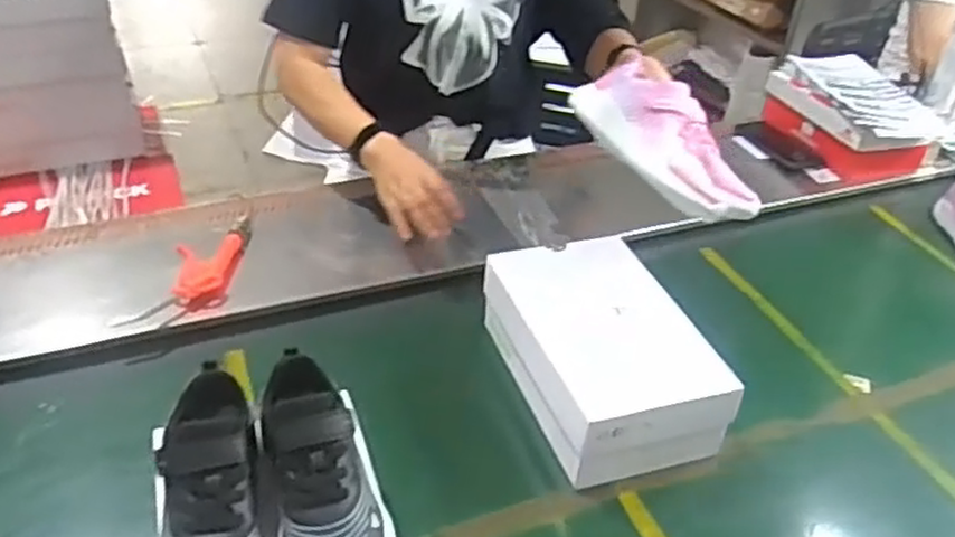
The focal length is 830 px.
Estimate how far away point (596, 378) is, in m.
0.911
